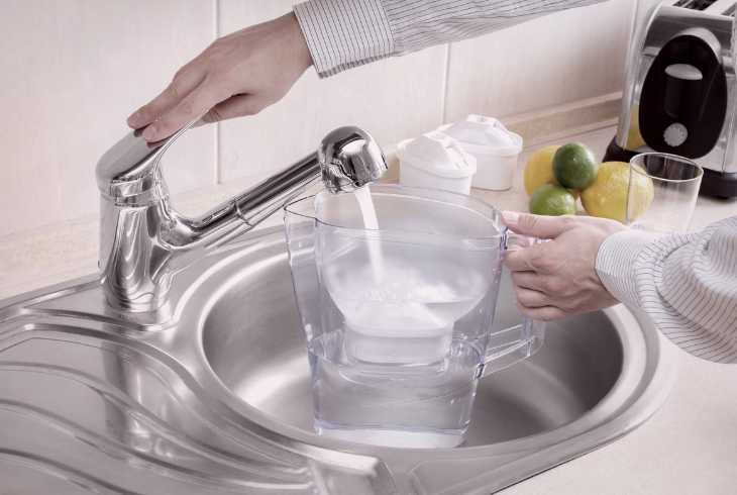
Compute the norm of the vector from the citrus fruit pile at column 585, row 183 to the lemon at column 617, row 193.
~0.04 meters
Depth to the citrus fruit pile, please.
1.58 meters from the camera.
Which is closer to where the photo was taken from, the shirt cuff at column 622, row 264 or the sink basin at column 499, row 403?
the shirt cuff
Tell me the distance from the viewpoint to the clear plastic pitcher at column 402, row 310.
The depth is 1.28 meters.
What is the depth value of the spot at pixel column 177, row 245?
Somewhere near 1.32 meters.
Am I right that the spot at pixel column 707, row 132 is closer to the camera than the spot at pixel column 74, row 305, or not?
nope
